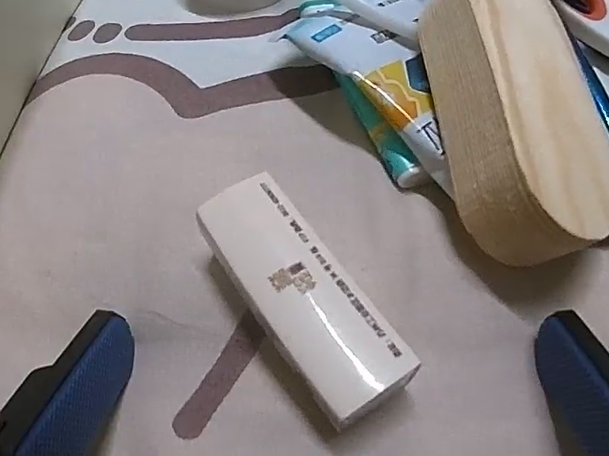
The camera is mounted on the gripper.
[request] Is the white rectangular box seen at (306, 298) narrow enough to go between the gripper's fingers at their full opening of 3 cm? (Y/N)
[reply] Y
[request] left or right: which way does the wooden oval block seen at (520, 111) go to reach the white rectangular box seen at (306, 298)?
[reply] left
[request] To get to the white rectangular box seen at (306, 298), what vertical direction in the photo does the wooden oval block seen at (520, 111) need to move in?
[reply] down
